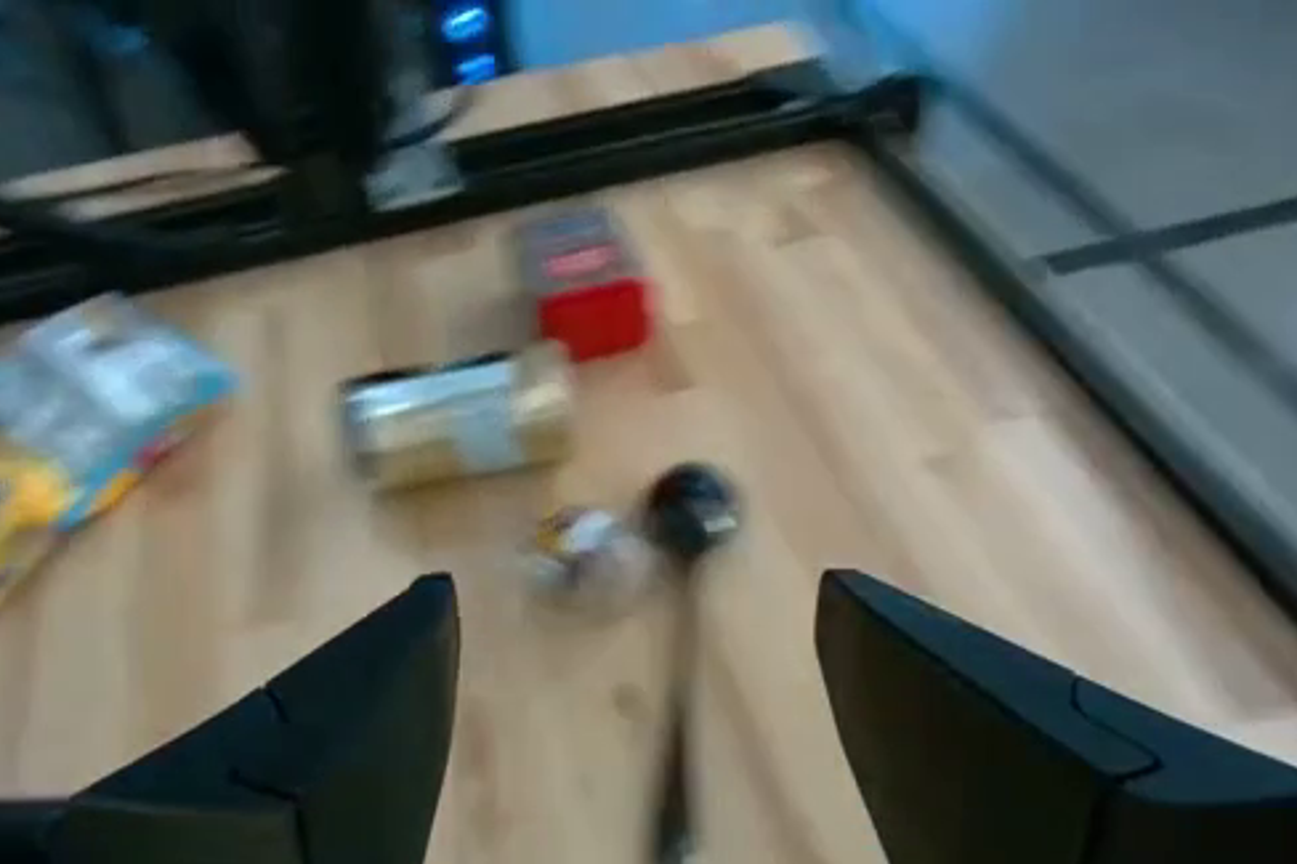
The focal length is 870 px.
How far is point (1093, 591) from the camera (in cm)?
38.2
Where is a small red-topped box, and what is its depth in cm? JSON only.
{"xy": [583, 277], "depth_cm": 47.2}
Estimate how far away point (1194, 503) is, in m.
0.398
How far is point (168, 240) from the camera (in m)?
0.564
